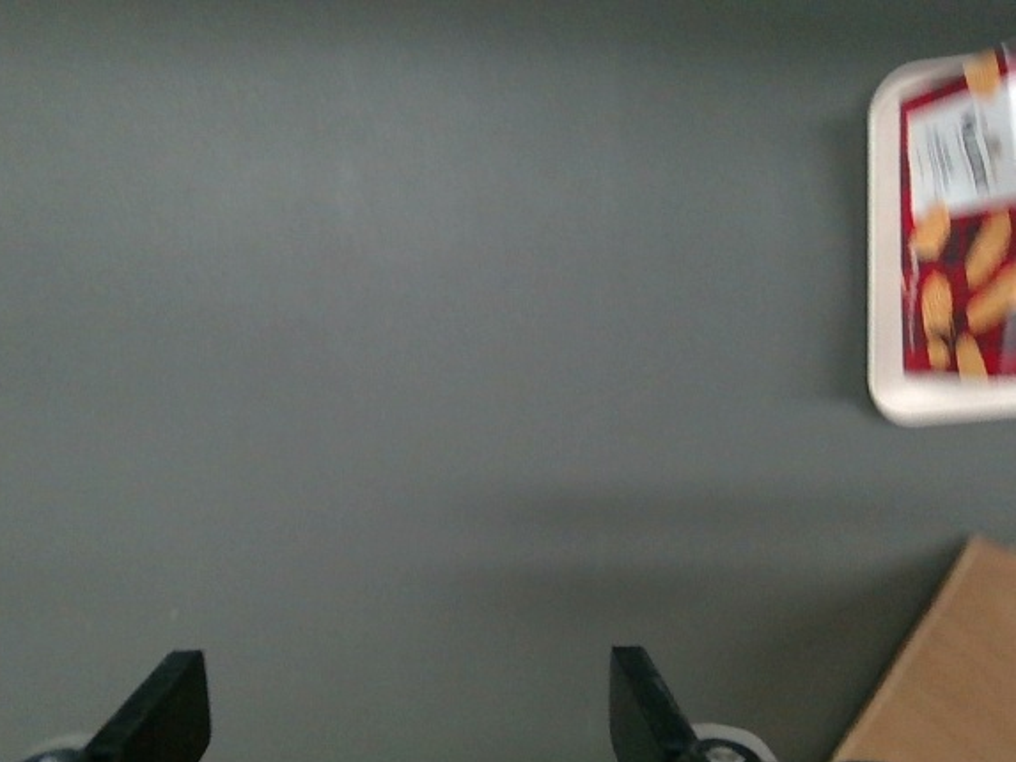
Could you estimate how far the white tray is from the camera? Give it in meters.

0.555 meters

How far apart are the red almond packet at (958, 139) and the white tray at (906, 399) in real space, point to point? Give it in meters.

0.197 meters

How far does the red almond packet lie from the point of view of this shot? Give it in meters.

0.511 meters

